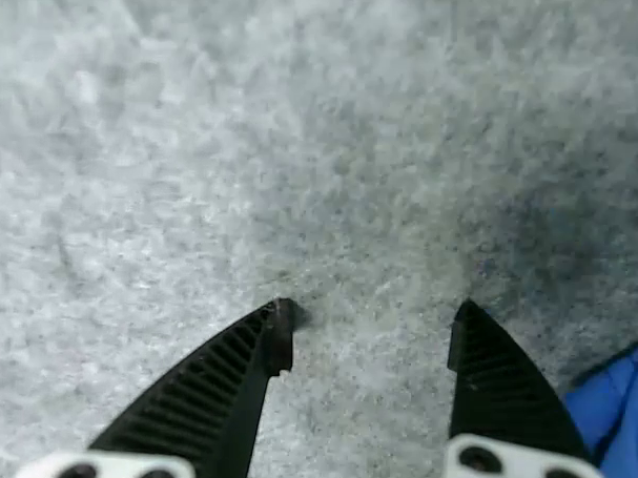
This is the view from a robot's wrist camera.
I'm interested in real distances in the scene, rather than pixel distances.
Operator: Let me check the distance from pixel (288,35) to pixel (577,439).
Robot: 9.0 cm
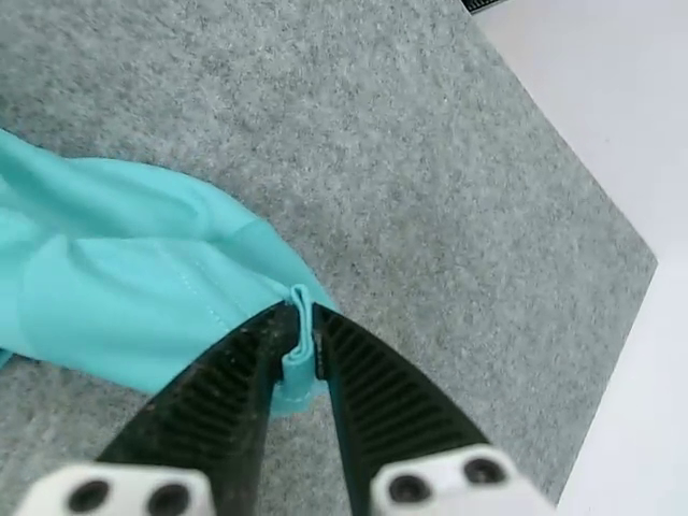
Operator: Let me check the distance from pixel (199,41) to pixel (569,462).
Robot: 41.9 cm
